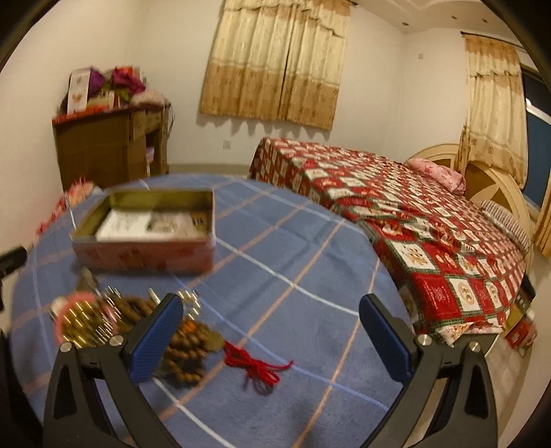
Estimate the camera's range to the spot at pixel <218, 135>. 211.9 centimeters, roughly.
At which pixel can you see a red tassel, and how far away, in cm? <257, 362>, 15.6 centimeters
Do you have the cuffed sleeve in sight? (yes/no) no
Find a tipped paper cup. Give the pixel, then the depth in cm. I can't see the tipped paper cup here.
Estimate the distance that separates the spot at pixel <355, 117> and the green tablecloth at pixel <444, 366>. I can't find the green tablecloth in this picture.
